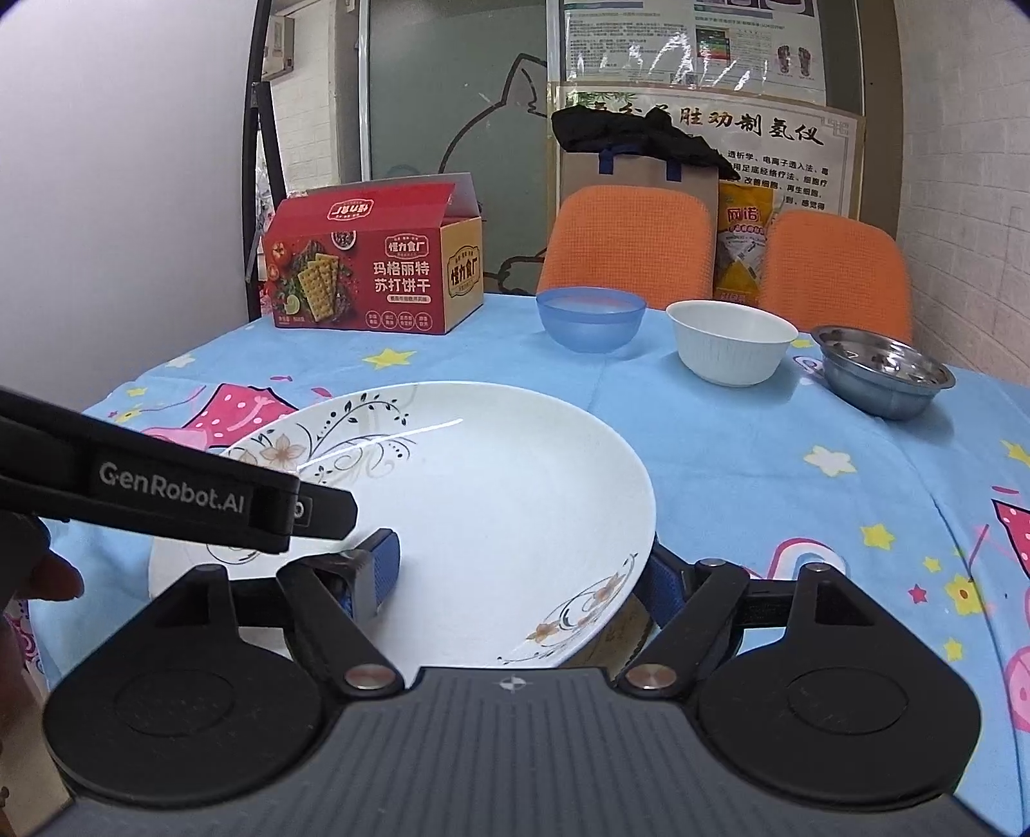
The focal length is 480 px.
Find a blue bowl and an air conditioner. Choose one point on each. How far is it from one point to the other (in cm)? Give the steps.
Blue bowl: at (599, 320), depth ~ 38.9 cm
Air conditioner: at (277, 65), depth ~ 140.7 cm
Gap in the image plane ~ 174.2 cm
Depth gap = 140.7 - 38.9 = 101.8 cm
Total distance = sqrt(gap in the image plane**2 + depth gap**2) = sqrt(174.2**2 + 101.8**2) = 201.8 cm
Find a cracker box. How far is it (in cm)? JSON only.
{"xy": [377, 253], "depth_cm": 45.2}
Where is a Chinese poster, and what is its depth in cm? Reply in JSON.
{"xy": [763, 47], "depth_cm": 92.8}
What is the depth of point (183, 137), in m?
0.49
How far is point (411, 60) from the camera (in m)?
1.32
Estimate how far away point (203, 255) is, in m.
0.62
